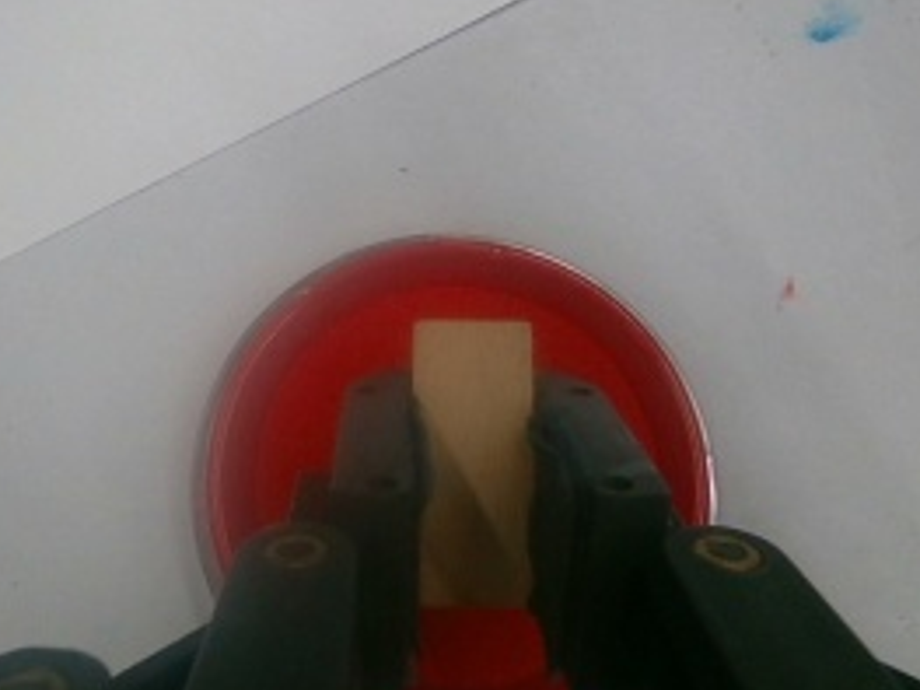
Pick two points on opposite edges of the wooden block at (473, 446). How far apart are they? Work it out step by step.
Actual size ≈ 3.4 cm
Edges: (473, 323), (473, 604)
Apparent size = 604 - 323 = 281 px
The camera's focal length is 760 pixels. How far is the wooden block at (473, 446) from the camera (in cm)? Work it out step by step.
Distance = focal length · actual size / apparent size = 760 · 3.4 / 281 = 9.2 cm
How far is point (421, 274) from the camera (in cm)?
12.1
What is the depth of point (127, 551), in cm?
12.2
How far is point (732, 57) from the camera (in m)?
0.150
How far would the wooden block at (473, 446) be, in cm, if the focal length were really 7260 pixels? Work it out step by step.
Distance = focal length · actual size / apparent size = 7260 · 3.4 / 281 = 87.8 cm
